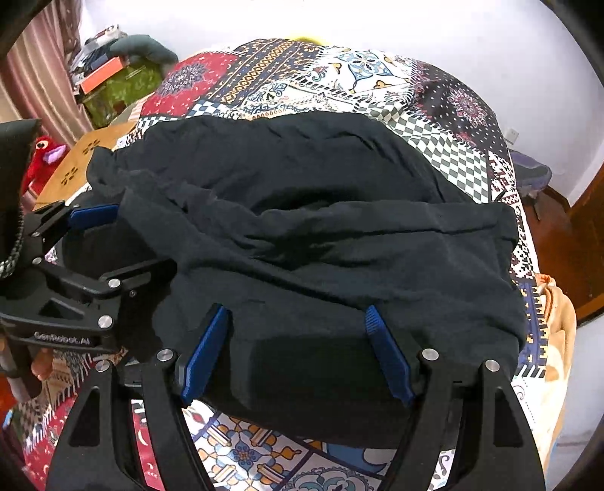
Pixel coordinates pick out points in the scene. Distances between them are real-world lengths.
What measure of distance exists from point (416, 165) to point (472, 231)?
59 mm

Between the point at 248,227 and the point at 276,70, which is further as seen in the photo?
the point at 276,70

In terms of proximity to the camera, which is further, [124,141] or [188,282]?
[124,141]

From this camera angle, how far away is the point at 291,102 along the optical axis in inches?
12.46

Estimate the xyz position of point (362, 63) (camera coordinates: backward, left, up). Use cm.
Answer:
(-31.8, -12.8, 34.7)

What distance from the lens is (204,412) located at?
0.125 meters

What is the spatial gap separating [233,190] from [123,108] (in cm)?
119.7

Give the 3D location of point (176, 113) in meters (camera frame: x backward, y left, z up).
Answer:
(-0.316, 0.205, 0.236)

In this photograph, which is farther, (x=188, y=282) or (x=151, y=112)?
(x=151, y=112)

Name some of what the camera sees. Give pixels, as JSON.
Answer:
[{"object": "red plush toy", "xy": [43, 159]}]

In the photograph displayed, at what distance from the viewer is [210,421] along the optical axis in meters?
0.122

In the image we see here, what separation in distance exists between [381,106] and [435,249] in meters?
0.294

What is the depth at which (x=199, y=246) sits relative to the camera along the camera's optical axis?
128mm

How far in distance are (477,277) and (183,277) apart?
0.181m

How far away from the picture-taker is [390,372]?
2.93 inches

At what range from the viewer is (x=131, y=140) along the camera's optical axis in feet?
1.101

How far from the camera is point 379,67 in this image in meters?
0.318

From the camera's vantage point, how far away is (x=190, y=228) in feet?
0.436
